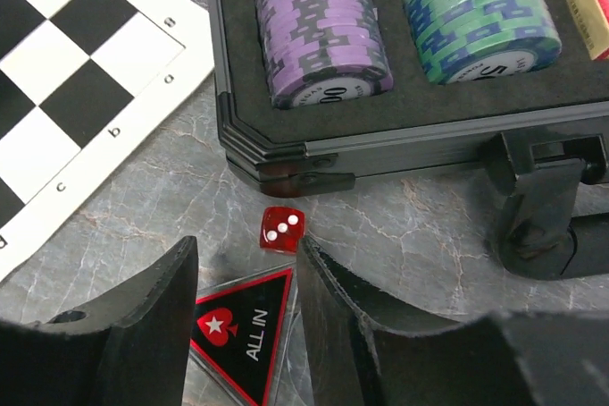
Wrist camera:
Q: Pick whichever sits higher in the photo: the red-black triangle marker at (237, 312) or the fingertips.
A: the fingertips
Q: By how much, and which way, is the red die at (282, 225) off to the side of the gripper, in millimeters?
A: 15 mm to the right
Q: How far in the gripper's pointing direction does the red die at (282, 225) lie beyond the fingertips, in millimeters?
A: 16 mm
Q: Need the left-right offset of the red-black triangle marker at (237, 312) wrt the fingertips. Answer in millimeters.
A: 4 mm to the left
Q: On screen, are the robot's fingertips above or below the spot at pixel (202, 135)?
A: below
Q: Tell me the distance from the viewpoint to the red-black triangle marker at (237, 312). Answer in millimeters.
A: 161 mm
